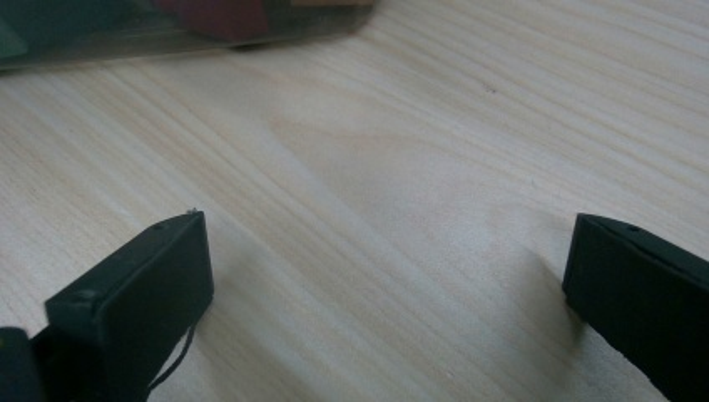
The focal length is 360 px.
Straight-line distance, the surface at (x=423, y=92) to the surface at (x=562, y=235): 6.4cm.
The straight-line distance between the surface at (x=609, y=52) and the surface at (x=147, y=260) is 16.6cm.
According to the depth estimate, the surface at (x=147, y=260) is 6.2cm from the camera.
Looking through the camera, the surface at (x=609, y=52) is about 13.7cm away.
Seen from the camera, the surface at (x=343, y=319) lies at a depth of 9.3cm.
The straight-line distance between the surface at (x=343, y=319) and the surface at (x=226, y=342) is 3.0cm.
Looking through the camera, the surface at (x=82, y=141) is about 11.9cm away.
